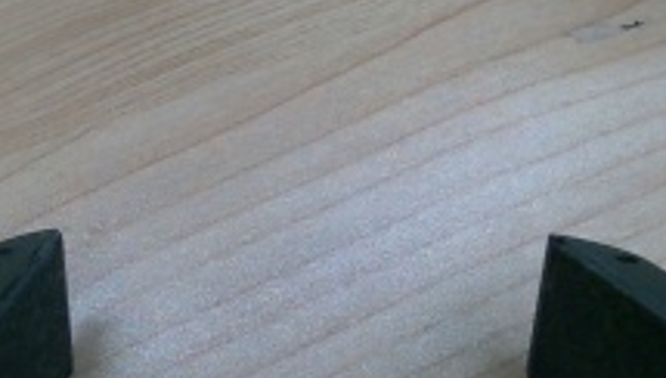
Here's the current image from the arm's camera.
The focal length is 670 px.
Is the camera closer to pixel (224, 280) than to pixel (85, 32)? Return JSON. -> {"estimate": true}
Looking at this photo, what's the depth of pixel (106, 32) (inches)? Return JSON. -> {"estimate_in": 7.4}
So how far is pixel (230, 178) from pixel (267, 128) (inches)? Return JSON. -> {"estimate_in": 0.7}
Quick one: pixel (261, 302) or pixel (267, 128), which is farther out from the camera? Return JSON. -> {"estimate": "pixel (267, 128)"}
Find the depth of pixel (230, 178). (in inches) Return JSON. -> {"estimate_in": 6.5}
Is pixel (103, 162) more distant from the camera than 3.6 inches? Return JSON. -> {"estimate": true}
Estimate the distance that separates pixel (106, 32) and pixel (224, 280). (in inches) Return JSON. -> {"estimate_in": 3.4}
